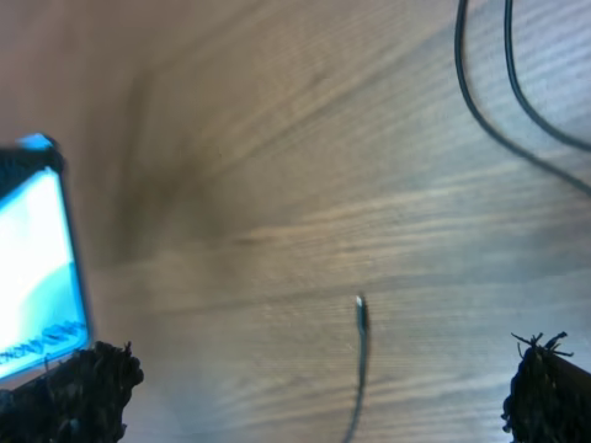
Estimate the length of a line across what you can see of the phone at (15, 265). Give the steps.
True size ≈ 11.7 cm
Edge pixels: (2, 200), (35, 365)
Size in the image = sqrt((35 - 2)^2 + (365 - 200)^2) = 168 px
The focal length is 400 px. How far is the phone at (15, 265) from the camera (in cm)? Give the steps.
Distance = focal length * true size / size in the image = 400 * 11.7 / 168 = 27.9 cm
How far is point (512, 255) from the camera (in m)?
0.305
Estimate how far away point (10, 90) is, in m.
0.623
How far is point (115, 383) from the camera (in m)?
0.088
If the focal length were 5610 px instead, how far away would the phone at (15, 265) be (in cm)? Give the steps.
Distance = focal length * true size / size in the image = 5610 * 11.7 / 168 = 390.7 cm
